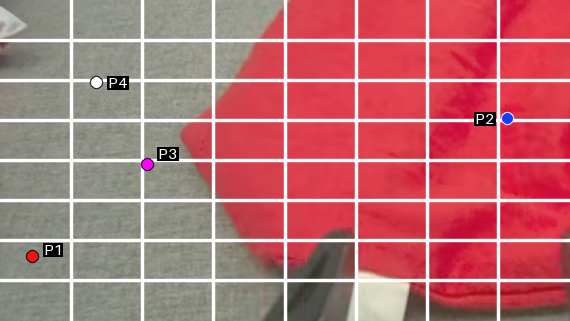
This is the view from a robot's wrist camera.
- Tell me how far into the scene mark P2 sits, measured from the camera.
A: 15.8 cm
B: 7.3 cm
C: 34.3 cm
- A
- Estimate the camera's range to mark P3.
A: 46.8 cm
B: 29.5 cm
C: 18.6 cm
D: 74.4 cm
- C
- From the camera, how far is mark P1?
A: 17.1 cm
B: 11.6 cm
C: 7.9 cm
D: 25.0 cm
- A
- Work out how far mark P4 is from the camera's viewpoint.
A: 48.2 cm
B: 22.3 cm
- B
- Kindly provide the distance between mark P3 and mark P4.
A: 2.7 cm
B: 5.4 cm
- B
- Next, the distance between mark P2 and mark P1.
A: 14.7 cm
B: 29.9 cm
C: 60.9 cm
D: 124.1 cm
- A
